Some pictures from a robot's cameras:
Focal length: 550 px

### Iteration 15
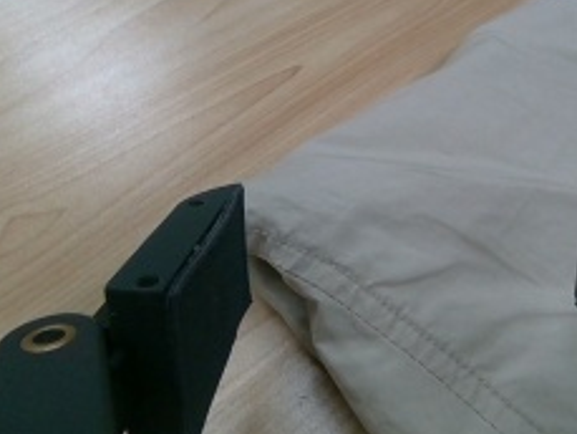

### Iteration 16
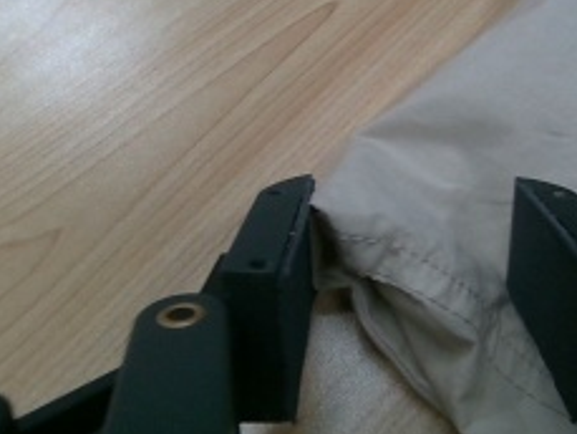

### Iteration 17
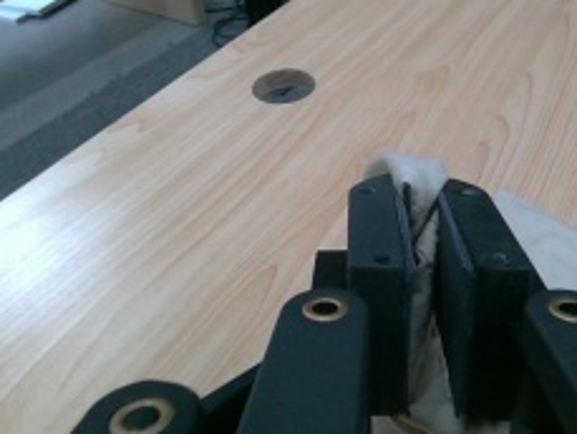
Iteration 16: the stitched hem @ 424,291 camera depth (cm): 8.4
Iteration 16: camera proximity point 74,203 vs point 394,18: point 74,203
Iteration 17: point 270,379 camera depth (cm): 6.2
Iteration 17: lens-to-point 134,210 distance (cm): 35.1
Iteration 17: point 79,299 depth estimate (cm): 30.7
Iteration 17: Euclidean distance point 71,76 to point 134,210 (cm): 164.1
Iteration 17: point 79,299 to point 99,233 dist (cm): 4.8
